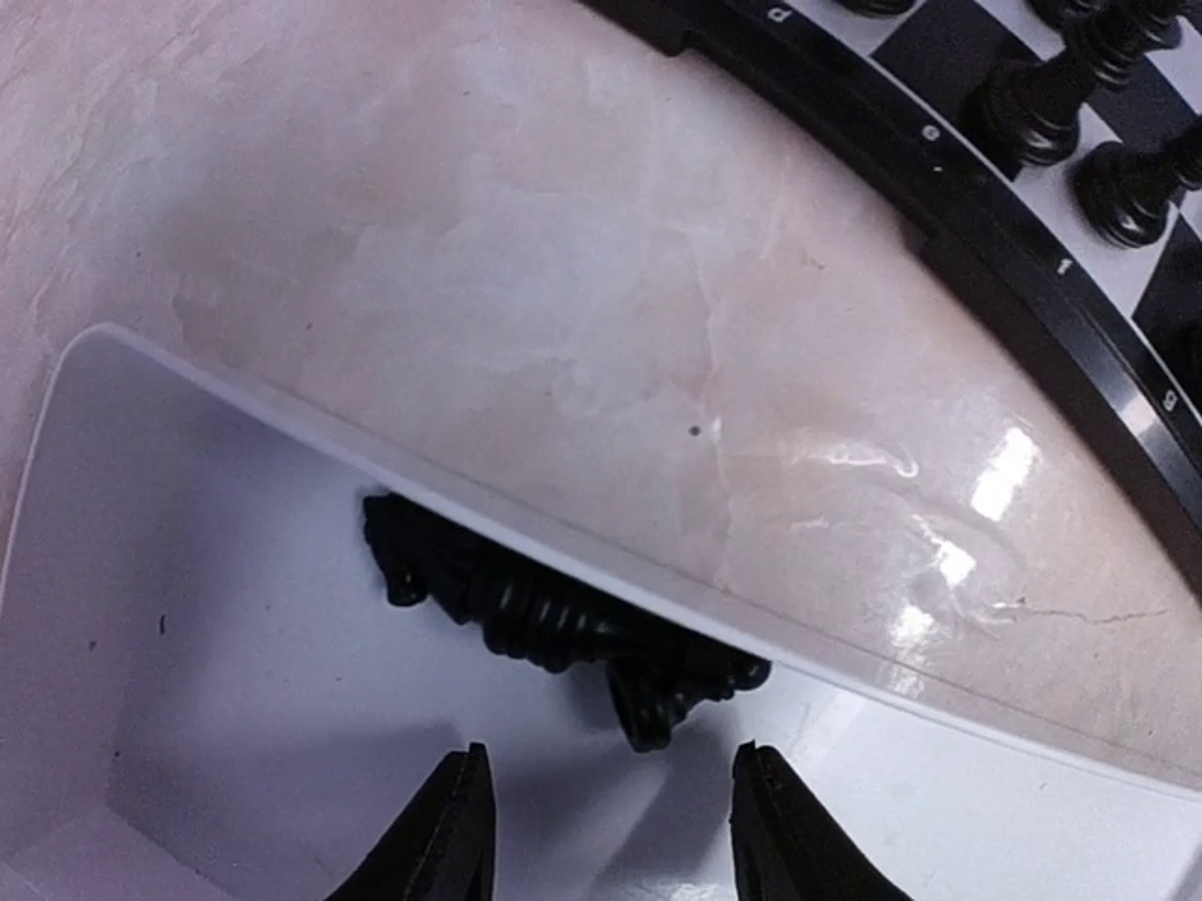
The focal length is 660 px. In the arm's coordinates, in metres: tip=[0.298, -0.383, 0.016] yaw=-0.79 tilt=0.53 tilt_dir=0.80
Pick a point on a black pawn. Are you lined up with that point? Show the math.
Black pawn: pixel (1124, 188)
Spot straight below the gripper: (611, 764)
Error right in the image ≈ 0.089 m
Error up in the image ≈ 0.092 m
Image right, in the arm's axes = (cos(yaw), sin(yaw)) = (cos(-0.79), sin(-0.79)) = (0.704, -0.710)
Image up, in the arm's axes = (-sin(yaw), cos(yaw)) = (0.710, 0.704)
Move = error right * image right + error up * image up = 0.089 * (0.704, -0.710) + 0.092 * (0.710, 0.704) = (0.128, 0.002) m
Target = tip + move = (0.298, -0.383) + (0.128, 0.002) = (0.426, -0.381) m
Distance to move = sqrt(0.128^2 + 0.002^2) = 0.128 m
Lined up (within 0.02 m)? 0.128 >= 0.02, so no
